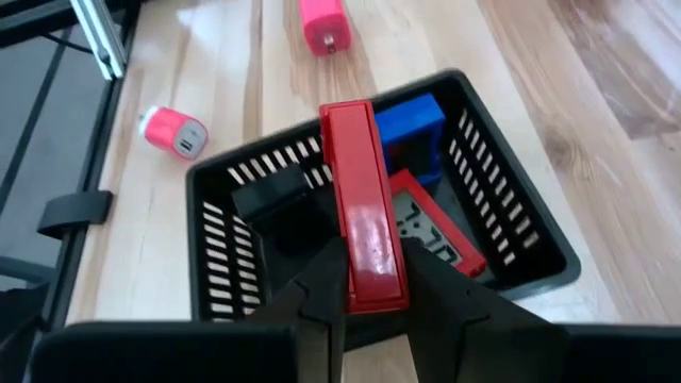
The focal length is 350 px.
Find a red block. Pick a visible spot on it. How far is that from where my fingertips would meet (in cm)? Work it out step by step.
Where the fingertips would meet: at (373, 252), depth ≈ 10.9 cm
Red block: at (351, 139), depth ≈ 10.9 cm
Ahead = object depth - fingertip depth = 10.9 - 10.9 = 0.0 cm
Right of the fingertips ≈ -0.7 cm
Down from the fingertips ≈ -3.5 cm
Distance = √(ahead² + right² + down²) = √(0.0² + (-0.7)² + (-3.5)²) = 3.6 cm
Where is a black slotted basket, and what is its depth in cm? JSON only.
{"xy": [485, 195], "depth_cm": 17.2}
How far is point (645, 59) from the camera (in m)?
0.210
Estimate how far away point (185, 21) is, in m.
0.345
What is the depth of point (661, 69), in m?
0.205
